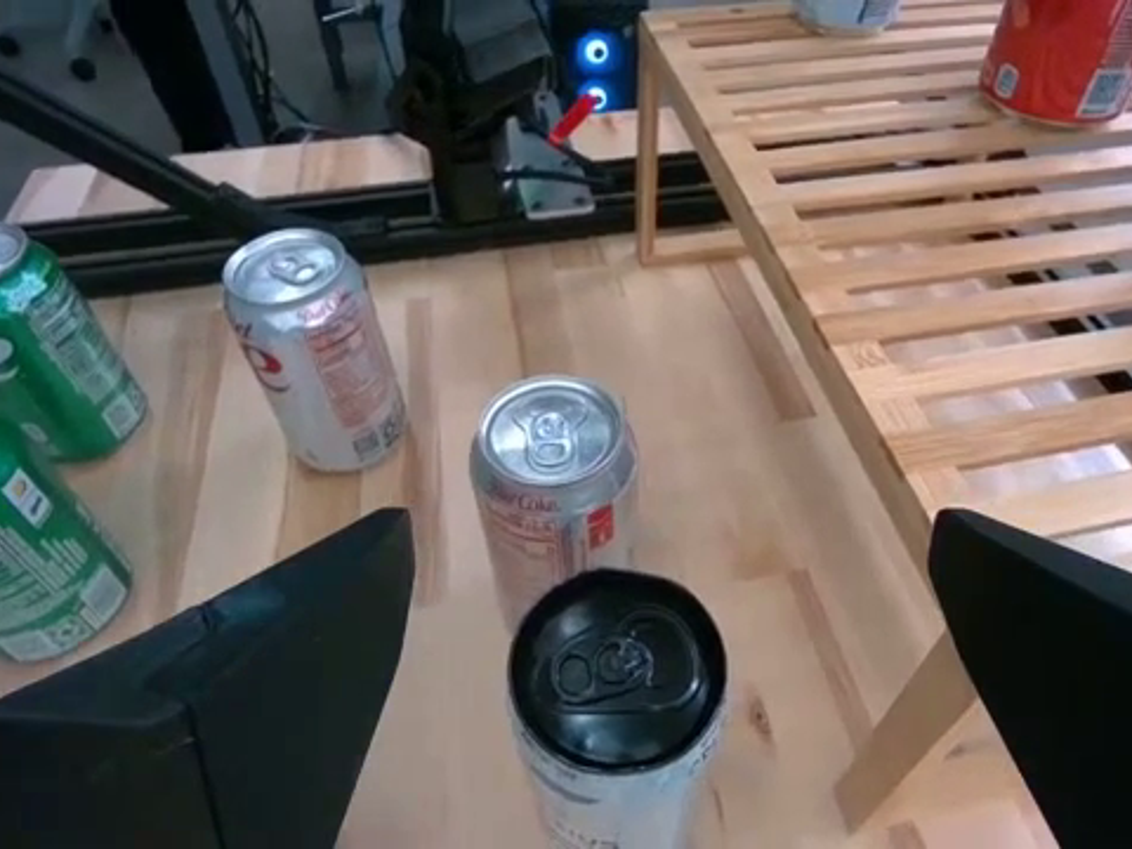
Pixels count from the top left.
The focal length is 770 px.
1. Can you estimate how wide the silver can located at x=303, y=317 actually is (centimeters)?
6.1 centimeters
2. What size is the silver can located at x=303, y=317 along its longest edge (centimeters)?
12.8 centimeters
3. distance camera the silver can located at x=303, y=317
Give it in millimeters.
344 millimeters
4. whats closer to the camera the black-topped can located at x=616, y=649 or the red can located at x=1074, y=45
The black-topped can
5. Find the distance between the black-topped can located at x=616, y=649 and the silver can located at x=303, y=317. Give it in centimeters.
23.1 centimeters
